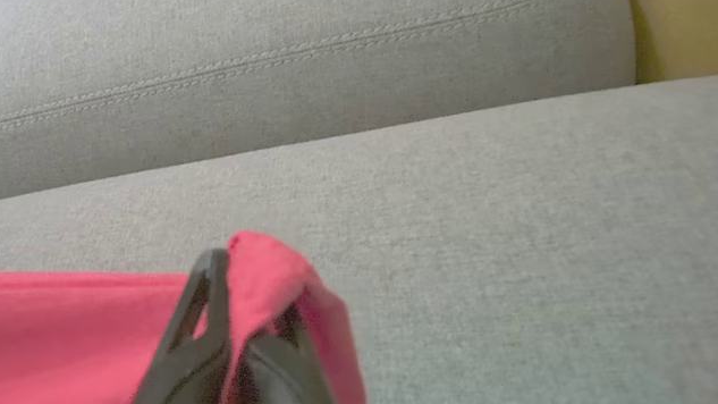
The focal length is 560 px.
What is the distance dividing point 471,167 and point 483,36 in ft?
0.51

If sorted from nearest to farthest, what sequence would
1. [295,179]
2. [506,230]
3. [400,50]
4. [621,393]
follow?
[621,393] < [506,230] < [295,179] < [400,50]

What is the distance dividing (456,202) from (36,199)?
0.22 meters

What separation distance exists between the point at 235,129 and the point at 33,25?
19.9cm

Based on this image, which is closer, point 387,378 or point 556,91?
point 387,378

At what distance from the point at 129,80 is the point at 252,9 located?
9.8 cm

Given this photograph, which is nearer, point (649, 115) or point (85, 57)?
point (649, 115)

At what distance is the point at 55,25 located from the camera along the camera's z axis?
401mm

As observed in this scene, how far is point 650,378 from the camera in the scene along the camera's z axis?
16.8 centimetres

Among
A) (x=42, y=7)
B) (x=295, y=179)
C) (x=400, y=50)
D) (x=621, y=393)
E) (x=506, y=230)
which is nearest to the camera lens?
(x=621, y=393)

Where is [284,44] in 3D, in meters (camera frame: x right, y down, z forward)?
(-0.049, -0.103, 0.367)

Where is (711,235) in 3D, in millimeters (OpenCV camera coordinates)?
(110, 11, 203)

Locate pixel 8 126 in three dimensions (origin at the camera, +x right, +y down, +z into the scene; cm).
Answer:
(-26.0, -5.8, 37.7)

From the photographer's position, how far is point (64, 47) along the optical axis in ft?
1.27

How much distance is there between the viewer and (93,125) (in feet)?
1.23

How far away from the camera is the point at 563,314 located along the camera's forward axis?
18.4 centimetres

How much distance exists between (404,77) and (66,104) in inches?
9.32

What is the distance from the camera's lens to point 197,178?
0.876 ft

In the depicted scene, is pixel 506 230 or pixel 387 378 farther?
pixel 506 230

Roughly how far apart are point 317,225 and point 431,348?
0.07m

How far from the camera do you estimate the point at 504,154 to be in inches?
9.66

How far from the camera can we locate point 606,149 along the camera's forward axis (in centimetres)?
24.1

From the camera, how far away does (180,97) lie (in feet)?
1.22
